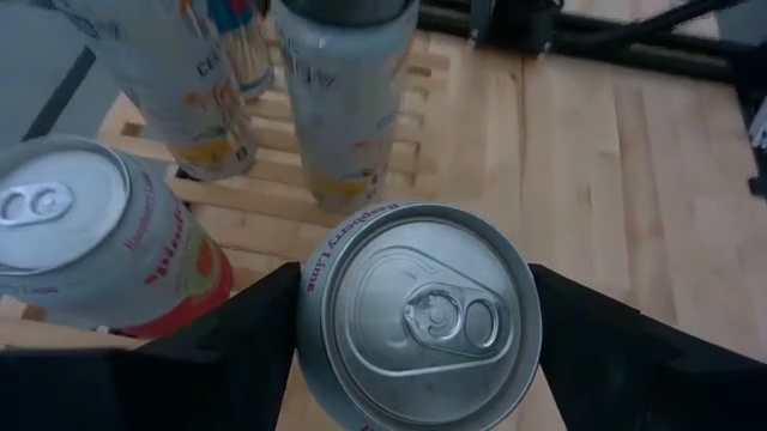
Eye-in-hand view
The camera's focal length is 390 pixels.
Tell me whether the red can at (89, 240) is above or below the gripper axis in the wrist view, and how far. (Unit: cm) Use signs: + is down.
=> -0.4
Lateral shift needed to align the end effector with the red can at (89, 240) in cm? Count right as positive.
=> -11.2
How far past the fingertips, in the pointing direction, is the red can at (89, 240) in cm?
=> 2.5
